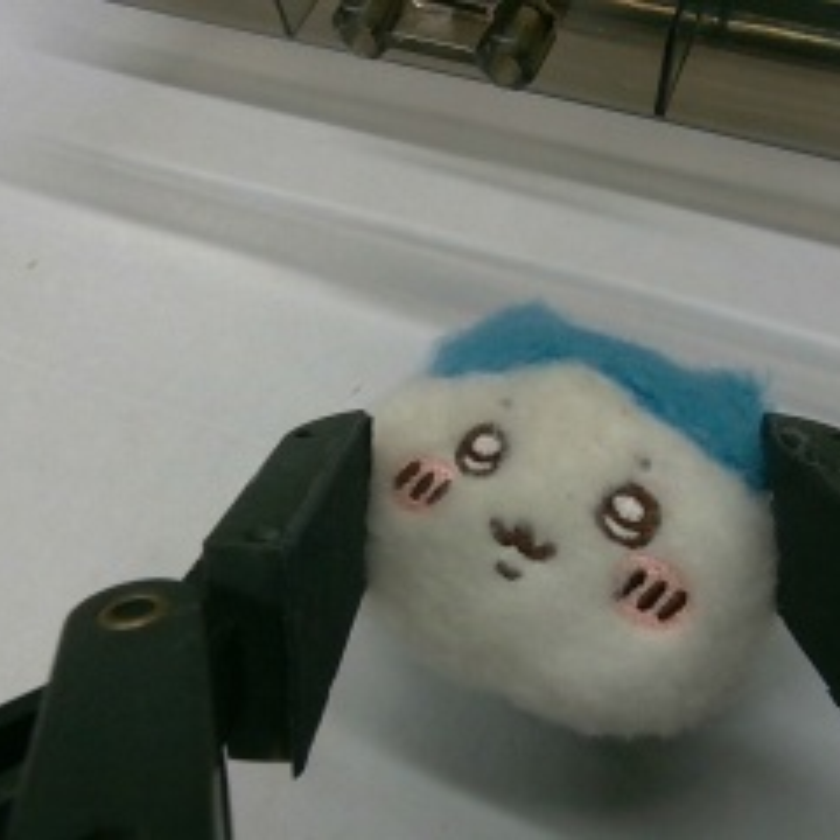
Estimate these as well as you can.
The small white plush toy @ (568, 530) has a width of 4.8 cm.
